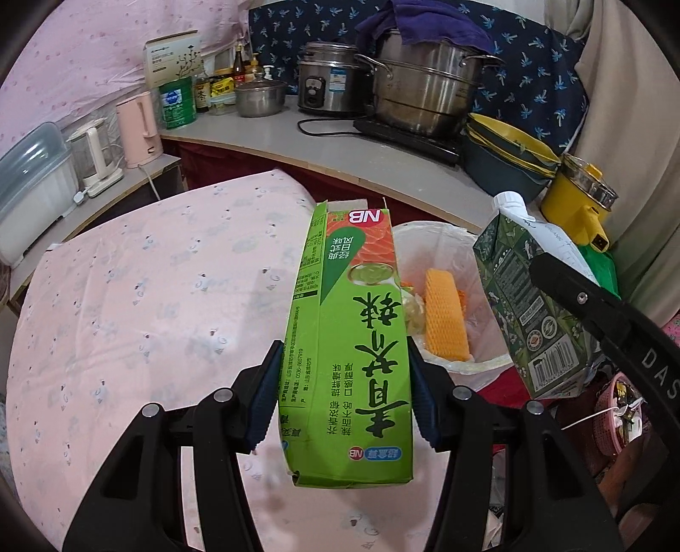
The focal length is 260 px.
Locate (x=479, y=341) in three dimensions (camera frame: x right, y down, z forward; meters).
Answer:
(0.235, 0.112, 0.390)

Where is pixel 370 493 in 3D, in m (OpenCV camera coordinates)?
(0.025, 0.186, 0.164)

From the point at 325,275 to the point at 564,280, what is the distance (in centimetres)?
11.9

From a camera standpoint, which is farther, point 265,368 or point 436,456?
point 436,456

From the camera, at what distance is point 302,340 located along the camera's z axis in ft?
0.362

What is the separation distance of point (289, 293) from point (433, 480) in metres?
0.254

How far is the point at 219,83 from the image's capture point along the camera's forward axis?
2.562ft

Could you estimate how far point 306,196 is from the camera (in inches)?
17.96

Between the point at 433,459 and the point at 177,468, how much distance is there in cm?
21.9

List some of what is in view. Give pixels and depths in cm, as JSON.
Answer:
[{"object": "pink-clothed table", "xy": [149, 297], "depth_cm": 27.8}, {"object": "long green carton box", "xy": [349, 340], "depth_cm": 10.6}]

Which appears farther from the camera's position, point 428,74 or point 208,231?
point 428,74

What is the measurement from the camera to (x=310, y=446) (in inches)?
3.13

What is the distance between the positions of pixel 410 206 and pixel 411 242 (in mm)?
79

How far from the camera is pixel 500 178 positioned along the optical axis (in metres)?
0.434

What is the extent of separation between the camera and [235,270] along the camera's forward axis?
1.051ft

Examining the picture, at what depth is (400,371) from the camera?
93mm

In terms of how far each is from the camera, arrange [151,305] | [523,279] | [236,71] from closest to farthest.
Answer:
[523,279]
[151,305]
[236,71]

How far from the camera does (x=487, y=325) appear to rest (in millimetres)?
382
